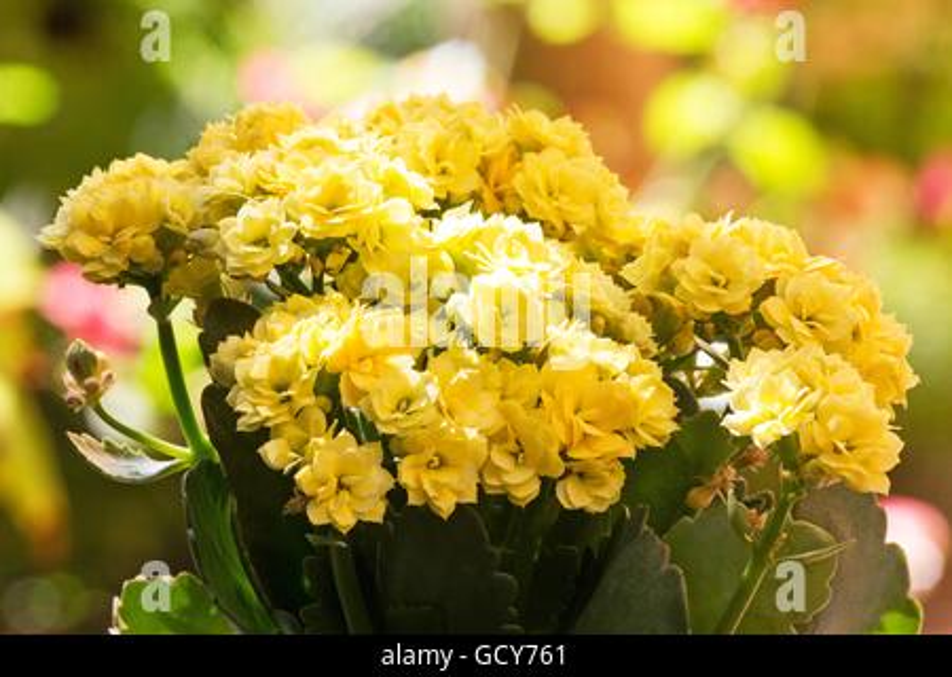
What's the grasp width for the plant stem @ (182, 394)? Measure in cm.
0.3 cm
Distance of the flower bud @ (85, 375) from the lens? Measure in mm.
420 mm
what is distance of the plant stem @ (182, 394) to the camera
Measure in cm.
42.7 cm
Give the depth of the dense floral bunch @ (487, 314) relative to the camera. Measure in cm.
38.5 cm
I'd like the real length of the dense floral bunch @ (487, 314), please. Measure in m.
0.137 m
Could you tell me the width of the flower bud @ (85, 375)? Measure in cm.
0.8 cm
